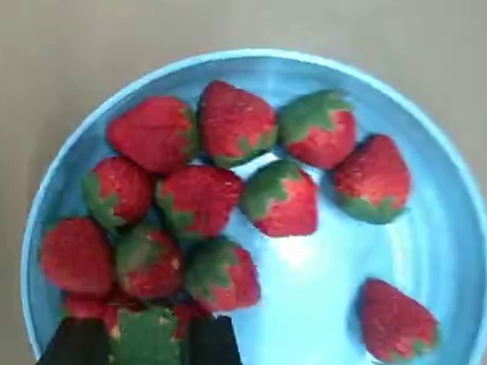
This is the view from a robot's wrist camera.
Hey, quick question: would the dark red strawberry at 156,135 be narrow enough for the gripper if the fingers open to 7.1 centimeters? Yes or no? yes
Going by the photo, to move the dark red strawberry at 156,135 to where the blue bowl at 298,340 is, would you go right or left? right
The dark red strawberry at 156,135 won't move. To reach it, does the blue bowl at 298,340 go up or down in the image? up
